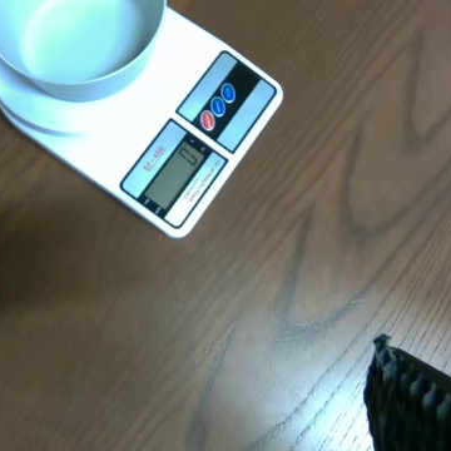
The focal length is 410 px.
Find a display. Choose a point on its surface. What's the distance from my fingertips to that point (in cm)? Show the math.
Where the fingertips would meet: at (174, 370), depth ≈ 9.5 cm
Display: at (177, 173), depth ≈ 30.5 cm
Forward = object depth - fingertip depth = 30.5 - 9.5 = 21.0 cm
Right of the fingertips ≈ 0.0 cm
Down from the fingertips ≈ -7.3 cm
Distance = √(forward² + right² + down²) = √(21.0² + 0.0² + (-7.3)²) = 22.2 cm
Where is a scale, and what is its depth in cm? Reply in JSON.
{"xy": [157, 139], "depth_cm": 30.7}
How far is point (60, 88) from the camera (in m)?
0.257
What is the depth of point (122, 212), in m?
0.316
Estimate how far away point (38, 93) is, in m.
0.290
